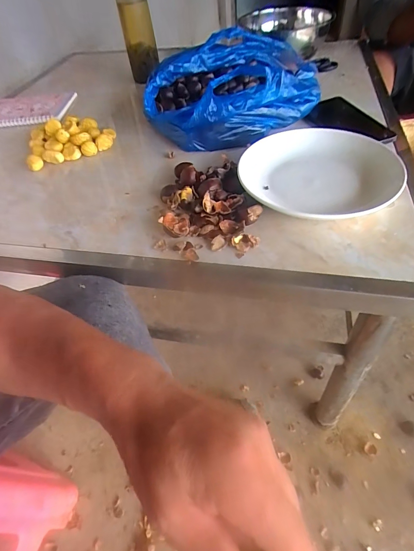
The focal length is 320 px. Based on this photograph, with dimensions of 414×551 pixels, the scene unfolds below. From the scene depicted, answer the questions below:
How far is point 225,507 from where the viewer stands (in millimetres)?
143

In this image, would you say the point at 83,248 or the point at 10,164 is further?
the point at 10,164

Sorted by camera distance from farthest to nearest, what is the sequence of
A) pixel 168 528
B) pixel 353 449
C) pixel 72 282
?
pixel 353 449
pixel 72 282
pixel 168 528

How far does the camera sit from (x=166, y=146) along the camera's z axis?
0.54 m

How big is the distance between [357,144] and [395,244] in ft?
0.56

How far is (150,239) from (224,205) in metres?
0.10

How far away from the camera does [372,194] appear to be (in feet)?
1.23

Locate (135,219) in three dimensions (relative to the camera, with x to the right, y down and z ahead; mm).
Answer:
(-95, -74, 415)

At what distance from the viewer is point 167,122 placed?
0.53 meters

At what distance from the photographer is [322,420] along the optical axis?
25.95 inches

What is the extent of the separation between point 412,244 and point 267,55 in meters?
0.51

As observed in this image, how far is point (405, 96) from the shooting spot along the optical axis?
39.08 inches

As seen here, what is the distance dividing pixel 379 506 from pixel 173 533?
643 millimetres

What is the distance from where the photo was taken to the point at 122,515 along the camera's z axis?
0.62 meters

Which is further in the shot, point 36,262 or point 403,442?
point 403,442

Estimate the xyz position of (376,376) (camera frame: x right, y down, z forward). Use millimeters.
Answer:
(408, 245, 760)

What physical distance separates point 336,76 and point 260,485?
2.789 feet

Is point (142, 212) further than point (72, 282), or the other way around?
point (142, 212)

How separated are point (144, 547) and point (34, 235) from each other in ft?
1.92

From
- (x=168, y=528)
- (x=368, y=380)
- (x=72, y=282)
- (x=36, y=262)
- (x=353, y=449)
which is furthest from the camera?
(x=368, y=380)

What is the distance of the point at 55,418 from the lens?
0.75 metres

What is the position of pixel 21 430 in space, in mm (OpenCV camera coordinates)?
(-205, 172, 348)

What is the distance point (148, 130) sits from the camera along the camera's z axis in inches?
23.18
